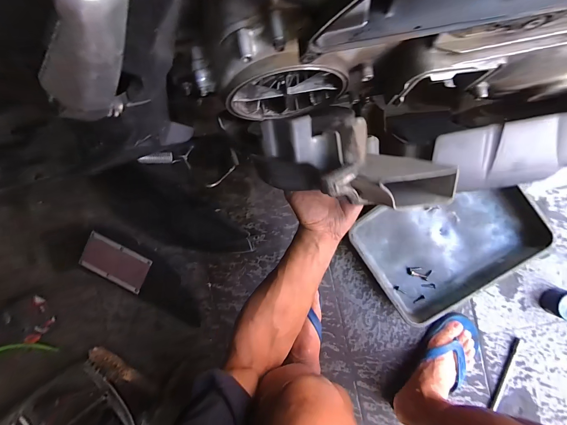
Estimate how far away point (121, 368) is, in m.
0.647
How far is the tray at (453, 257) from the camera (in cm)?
60.1
